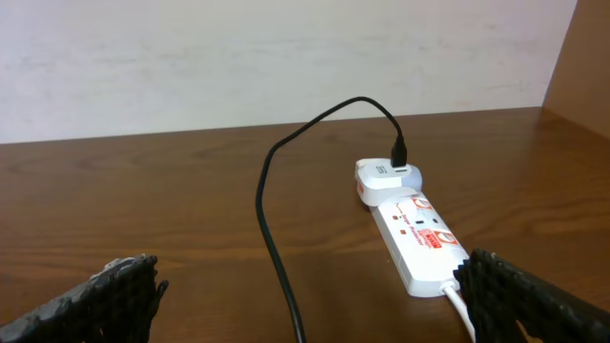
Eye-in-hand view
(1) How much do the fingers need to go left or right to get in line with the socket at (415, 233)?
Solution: About 0.111 m right.
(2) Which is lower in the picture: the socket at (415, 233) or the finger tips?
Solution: In the picture, the finger tips appear lower than the socket at (415, 233).
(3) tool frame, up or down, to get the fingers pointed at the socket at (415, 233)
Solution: The gripper should go down.
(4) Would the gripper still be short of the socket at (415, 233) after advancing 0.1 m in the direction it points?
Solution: Yep.
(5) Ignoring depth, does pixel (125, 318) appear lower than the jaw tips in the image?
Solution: Yep.
